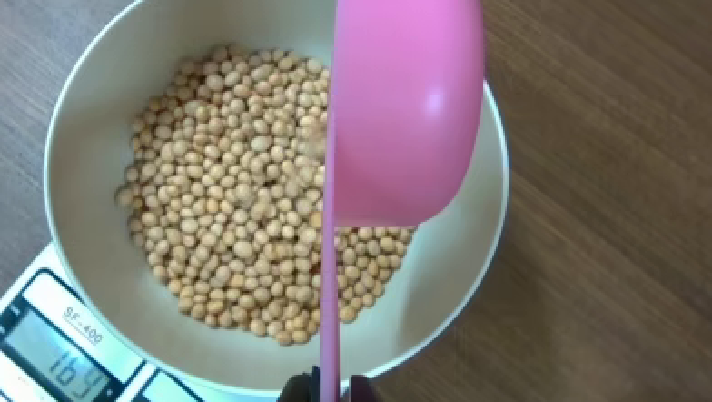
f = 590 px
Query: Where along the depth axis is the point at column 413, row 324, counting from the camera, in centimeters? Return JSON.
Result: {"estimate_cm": 22.1}
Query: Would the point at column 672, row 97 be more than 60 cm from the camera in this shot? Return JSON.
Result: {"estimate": false}
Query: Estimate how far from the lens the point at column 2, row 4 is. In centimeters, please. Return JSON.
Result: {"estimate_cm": 32.8}
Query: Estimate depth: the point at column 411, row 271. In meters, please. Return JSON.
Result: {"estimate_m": 0.258}
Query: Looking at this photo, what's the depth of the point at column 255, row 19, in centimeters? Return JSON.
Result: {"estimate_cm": 25.9}
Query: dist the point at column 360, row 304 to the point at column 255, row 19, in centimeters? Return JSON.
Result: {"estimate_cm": 13.4}
